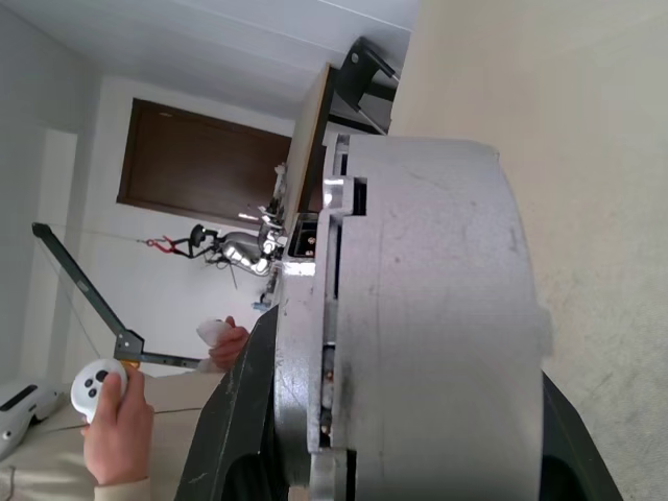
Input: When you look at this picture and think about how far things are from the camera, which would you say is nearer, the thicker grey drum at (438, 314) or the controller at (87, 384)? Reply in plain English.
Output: The thicker grey drum is the nearer one.
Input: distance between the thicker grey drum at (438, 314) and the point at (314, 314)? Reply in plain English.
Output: It's about 1.8 centimeters.
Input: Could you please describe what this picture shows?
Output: A sideways view of a room shows a large silver-grey rounded metal part up close, with a person's hands holding white handheld devices, a brown door and a pale surface beyond it.
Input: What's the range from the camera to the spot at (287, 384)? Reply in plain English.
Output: 6.3 centimeters.
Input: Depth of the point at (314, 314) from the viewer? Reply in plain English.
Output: 6.1 centimeters.
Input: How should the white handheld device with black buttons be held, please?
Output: Gently, without pressing its buttons accidentally.
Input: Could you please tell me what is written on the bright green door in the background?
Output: The door is actually brown, and no writing can be made out on it.
